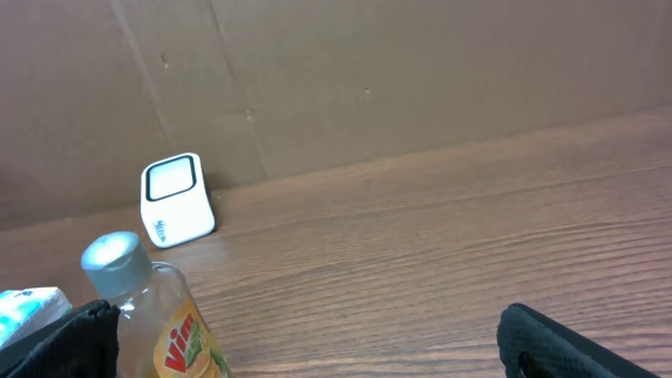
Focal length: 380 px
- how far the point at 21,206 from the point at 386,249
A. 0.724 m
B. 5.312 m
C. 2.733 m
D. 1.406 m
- A
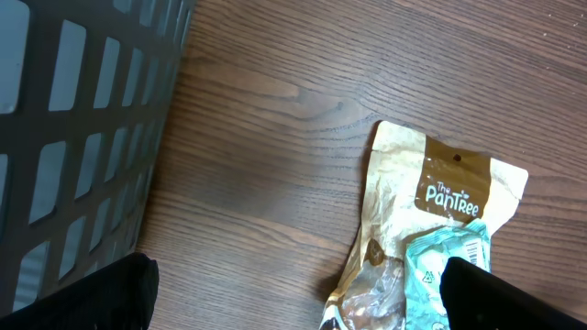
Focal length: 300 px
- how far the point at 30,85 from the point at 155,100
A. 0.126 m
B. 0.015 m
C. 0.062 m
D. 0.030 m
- A
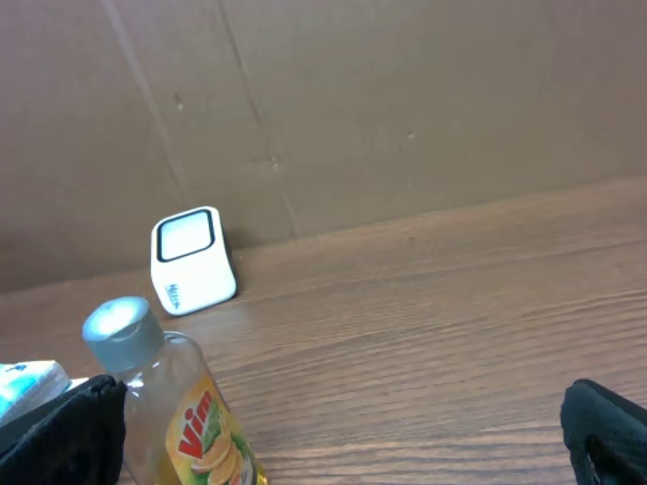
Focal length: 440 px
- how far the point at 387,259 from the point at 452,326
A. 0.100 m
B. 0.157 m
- B
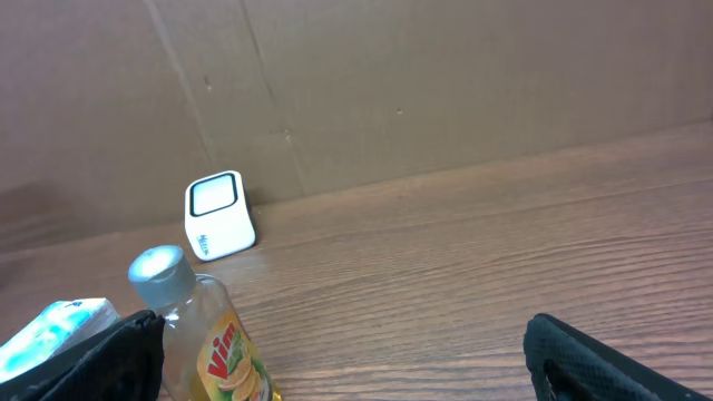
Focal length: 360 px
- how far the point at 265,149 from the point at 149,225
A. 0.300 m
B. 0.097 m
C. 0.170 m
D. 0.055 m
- A
